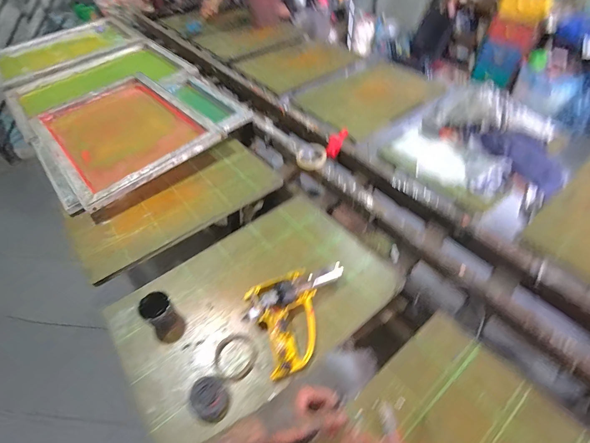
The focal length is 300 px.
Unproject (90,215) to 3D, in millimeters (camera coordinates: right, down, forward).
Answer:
(-589, -19, 877)

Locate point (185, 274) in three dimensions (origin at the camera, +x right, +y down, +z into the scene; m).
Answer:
(-0.276, 0.133, 0.766)

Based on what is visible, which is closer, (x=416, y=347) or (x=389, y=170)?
(x=416, y=347)

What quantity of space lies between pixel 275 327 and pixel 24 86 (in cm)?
169.3

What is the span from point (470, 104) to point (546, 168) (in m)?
0.312

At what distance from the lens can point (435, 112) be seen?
111.7 centimetres

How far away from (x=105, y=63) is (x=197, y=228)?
1.304 m

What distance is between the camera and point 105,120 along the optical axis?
3.967 ft

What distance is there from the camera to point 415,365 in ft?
1.997

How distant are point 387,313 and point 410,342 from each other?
31.16 inches

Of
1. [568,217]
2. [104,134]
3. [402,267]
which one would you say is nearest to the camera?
[402,267]

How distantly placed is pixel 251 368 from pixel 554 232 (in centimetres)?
91.3

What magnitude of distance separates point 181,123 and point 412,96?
92.7 centimetres

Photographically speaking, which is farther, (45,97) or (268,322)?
(45,97)

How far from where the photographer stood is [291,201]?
93.0cm

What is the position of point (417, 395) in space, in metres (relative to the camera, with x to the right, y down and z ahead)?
(0.232, 0.330, 0.576)

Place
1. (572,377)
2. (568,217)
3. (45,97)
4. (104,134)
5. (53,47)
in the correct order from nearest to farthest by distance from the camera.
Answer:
(572,377), (568,217), (104,134), (45,97), (53,47)

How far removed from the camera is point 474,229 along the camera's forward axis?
81.1cm

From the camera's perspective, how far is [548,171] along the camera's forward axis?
96.2 cm

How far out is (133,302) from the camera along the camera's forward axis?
2.353ft

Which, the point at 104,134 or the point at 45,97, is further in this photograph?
the point at 45,97

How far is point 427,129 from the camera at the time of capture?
1156 millimetres

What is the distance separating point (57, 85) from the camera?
149.2 centimetres
